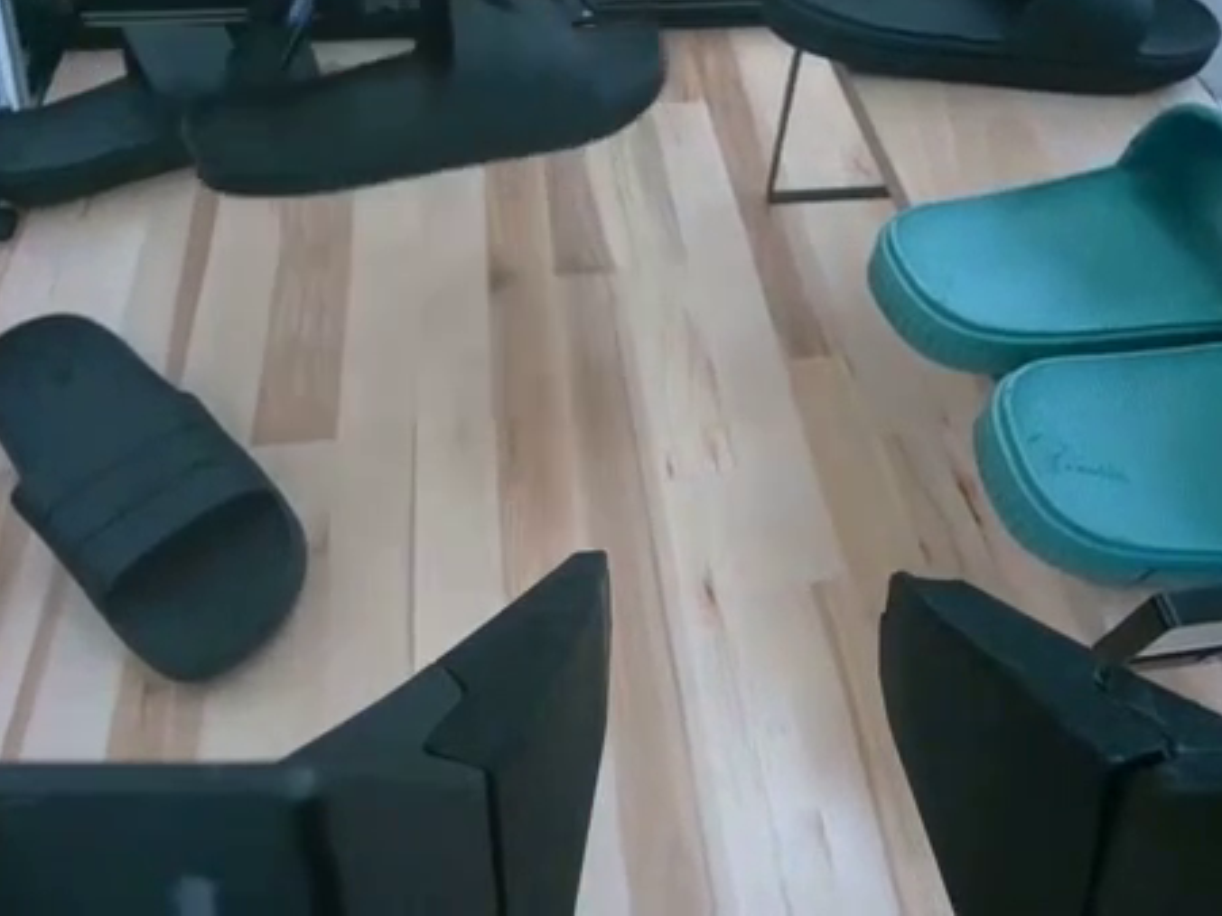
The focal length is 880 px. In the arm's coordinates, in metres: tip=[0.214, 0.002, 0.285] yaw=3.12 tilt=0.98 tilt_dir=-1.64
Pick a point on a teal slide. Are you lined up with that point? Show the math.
Teal slide: at (1166, 250)
Spot straight below the gripper: (634, 912)
Error right in the image ~ 0.203 m
Error up in the image ~ 0.217 m
Image right, in the arm's axes = (cos(yaw), sin(yaw)) = (cos(3.12), sin(3.12)) = (-1.000, 0.022)
Image up, in the arm's axes = (-sin(yaw), cos(yaw)) = (-0.022, -1.000)
Move = error right * image right + error up * image up = 0.203 * (-1.000, 0.022) + 0.217 * (-0.022, -1.000) = (-0.208, -0.213) m
Target = tip + move = (0.214, 0.002) + (-0.208, -0.213) = (0.006, -0.211) m
Length of the move = sqrt((-0.208)**2 + (-0.213)**2) = 0.298 m
Lined up (within 0.02 m)? 0.298 >= 0.02, so no
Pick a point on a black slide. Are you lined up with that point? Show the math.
Black slide: at (150, 500)
Spot straight below the gripper: (634, 912)
Error right in the image ~ -0.225 m
Error up in the image ~ 0.156 m
Image right, in the arm's axes = (cos(yaw), sin(yaw)) = (cos(3.12), sin(3.12)) = (-1.000, 0.022)
Image up, in the arm's axes = (-sin(yaw), cos(yaw)) = (-0.022, -1.000)
Move = error right * image right + error up * image up = -0.225 * (-1.000, 0.022) + 0.156 * (-0.022, -1.000) = (0.222, -0.161) m
Target = tip + move = (0.214, 0.002) + (0.222, -0.161) = (0.436, -0.159) m
Length of the move = sqrt(0.222**2 + (-0.161)**2) = 0.274 m
Lined up (within 0.02 m)? 0.274 >= 0.02, so no
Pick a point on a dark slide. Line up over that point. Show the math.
Dark slide: at (516, 85)
Spot straight below the gripper: (634, 912)
Error right in the image ~ -0.059 m
Error up in the image ~ 0.254 m
Image right, in the arm's axes = (cos(yaw), sin(yaw)) = (cos(3.12), sin(3.12)) = (-1.000, 0.022)
Image up, in the arm's axes = (-sin(yaw), cos(yaw)) = (-0.022, -1.000)
Move = error right * image right + error up * image up = -0.059 * (-1.000, 0.022) + 0.254 * (-0.022, -1.000) = (0.053, -0.255) m
Target = tip + move = (0.214, 0.002) + (0.053, -0.255) = (0.267, -0.253) m
Length of the move = sqrt(0.053**2 + (-0.255)**2) = 0.260 m
Lined up before moving (within 0.02 m)? 0.260 >= 0.02, so no
